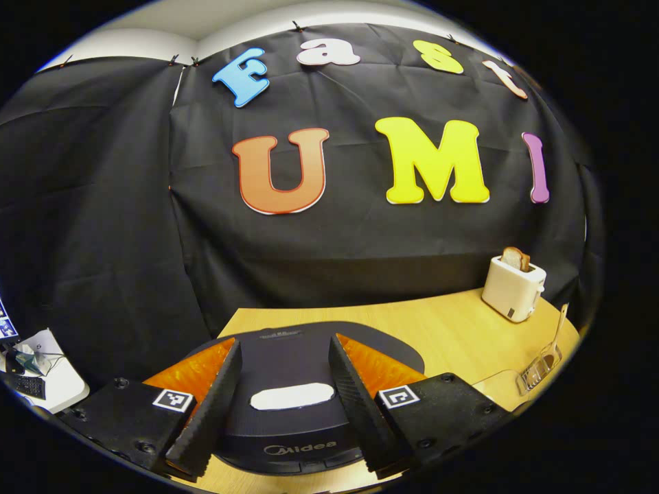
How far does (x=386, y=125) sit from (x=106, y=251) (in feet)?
3.087

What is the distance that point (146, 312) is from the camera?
1.696 ft

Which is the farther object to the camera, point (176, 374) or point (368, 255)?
point (368, 255)

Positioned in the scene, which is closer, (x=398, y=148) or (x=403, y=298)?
(x=398, y=148)

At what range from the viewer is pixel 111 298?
1.325 ft

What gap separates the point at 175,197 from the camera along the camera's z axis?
61.2 centimetres

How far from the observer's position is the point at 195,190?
59.9 cm

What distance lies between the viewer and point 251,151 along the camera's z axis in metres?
0.589

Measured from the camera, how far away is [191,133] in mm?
568

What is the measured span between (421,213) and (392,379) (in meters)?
0.559

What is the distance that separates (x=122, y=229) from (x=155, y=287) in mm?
259

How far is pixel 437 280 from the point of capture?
0.629m

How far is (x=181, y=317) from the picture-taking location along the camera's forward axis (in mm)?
645

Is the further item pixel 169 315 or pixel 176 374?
pixel 169 315

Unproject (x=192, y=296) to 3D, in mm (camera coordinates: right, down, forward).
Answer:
(-520, 223, 698)

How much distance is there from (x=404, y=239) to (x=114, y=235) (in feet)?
2.900

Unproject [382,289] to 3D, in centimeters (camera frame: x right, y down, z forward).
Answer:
(16.8, 14.8, 64.9)

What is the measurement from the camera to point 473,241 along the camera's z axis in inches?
22.07

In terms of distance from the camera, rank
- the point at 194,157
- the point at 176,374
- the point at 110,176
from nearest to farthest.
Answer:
the point at 176,374, the point at 110,176, the point at 194,157

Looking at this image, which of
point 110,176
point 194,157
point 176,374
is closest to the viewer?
point 176,374

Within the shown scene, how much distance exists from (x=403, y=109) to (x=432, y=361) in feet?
2.364

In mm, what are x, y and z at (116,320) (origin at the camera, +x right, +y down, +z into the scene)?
(-673, 280, 407)

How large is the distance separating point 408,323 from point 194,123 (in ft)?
3.381
